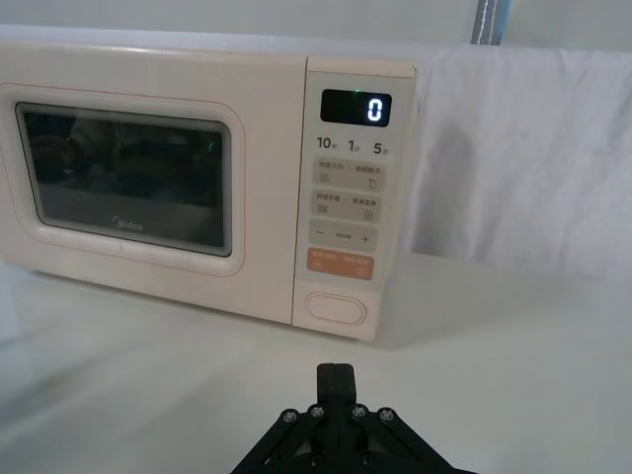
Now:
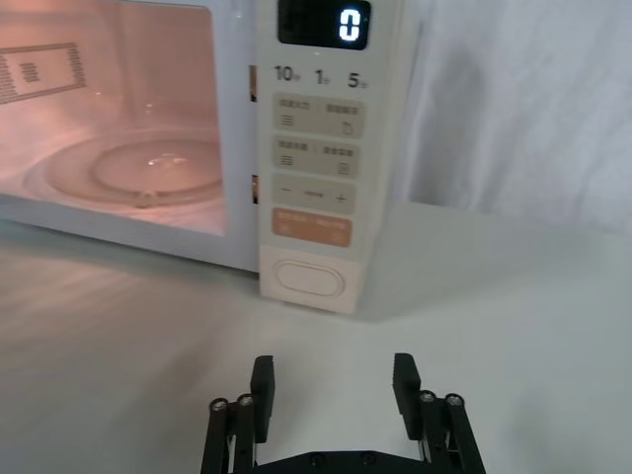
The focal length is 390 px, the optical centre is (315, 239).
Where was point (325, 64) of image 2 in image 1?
[356, 137]
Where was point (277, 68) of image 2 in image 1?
[319, 139]
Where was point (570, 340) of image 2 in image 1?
[561, 365]
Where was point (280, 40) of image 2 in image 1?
[322, 119]
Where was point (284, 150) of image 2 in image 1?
[321, 200]
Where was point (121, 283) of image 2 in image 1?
[168, 316]
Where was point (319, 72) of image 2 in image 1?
[351, 142]
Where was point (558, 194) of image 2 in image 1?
[544, 246]
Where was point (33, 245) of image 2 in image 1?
[86, 283]
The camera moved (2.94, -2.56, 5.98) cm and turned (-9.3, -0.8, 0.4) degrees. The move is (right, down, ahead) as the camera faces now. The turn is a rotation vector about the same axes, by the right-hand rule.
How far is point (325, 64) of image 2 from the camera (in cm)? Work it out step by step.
Match in image 1: (356, 137)
Lens distortion: small
Corrected for the turn = (356, 137) rotated by (9.3, 0.8, -0.4) degrees = (363, 65)
Parallax in x = 363 - 325 = 38 px
Pixels from centre = 363 - 315 = 48 px
Depth = (focal length * move right - pixels from centre * move ahead) / parallax = (390 * 2.94 - 48 * 5.98) / 38 = (1146.6 - 287.04) / 38 = 859.56 / 38 = 22.6 cm
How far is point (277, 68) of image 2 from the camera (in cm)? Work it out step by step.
Match in image 1: (319, 139)
Lens distortion: small
Corrected for the turn = (319, 139) rotated by (9.3, 0.8, -0.4) degrees = (324, 68)
Parallax in x = 324 - 277 = 47 px
Pixels from centre = 324 - 315 = 9 px
Depth = (focal length * move right - pixels from centre * move ahead) / parallax = (390 * 2.94 - 9 * 5.98) / 47 = (1146.6 - 53.82) / 47 = 1092.78 / 47 = 23.3 cm
